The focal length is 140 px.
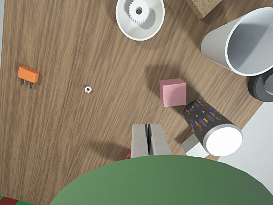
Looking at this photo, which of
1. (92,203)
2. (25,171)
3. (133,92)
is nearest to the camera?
(92,203)

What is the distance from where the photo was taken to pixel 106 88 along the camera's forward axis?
33.1 centimetres

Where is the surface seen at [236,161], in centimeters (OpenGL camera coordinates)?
(97.5, -57.6, -137.8)

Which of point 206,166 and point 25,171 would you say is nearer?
point 206,166

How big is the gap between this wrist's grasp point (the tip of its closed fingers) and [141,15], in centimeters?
22.5

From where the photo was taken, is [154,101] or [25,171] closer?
[154,101]

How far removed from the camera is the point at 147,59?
30.7 centimetres

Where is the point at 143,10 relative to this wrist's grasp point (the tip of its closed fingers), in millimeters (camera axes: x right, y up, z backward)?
(4, 189, -130)

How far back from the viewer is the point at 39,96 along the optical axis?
34.0 cm

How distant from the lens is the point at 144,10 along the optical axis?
25.0cm

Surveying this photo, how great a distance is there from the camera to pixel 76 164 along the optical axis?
416 millimetres

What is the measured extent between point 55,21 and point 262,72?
0.372 metres

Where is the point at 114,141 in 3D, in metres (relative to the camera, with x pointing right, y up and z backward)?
(-0.060, -0.105, -0.385)

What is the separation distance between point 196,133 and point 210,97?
11.5 centimetres

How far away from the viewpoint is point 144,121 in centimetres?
36.2

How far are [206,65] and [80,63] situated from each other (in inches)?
10.88

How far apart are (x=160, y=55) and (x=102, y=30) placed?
130 millimetres

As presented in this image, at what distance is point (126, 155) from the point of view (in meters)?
0.402

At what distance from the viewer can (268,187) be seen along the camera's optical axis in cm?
150.0

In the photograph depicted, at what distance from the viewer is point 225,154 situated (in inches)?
9.69

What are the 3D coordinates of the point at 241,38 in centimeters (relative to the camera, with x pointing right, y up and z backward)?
(19.4, 11.7, -26.0)

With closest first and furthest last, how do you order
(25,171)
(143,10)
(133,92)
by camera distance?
(143,10) < (133,92) < (25,171)

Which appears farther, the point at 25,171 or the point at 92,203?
the point at 25,171

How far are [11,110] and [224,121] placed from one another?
0.474m

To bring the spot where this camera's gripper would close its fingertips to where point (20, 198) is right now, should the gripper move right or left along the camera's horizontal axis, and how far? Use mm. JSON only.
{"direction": "left", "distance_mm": 395}

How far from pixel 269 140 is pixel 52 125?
172.5cm

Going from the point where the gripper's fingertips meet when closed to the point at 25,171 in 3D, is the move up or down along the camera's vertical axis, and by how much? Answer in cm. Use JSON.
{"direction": "down", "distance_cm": 18.4}
